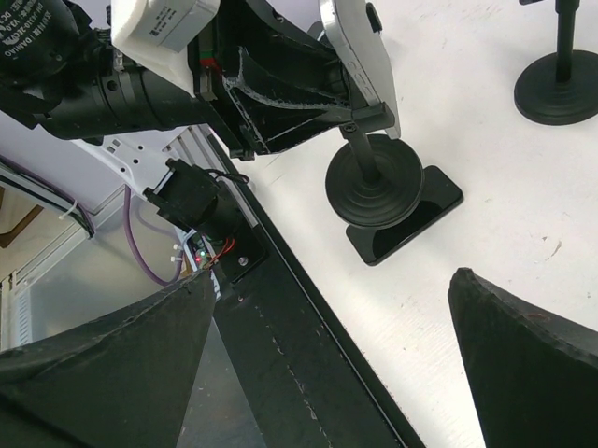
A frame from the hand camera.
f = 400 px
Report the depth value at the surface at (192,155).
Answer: 70.6 cm
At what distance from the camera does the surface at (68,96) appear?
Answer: 24.9 cm
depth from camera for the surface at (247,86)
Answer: 21.1 cm
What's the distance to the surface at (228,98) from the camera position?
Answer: 22.8 cm
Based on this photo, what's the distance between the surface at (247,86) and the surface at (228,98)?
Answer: 2.1 cm
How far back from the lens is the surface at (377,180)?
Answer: 42.0 cm
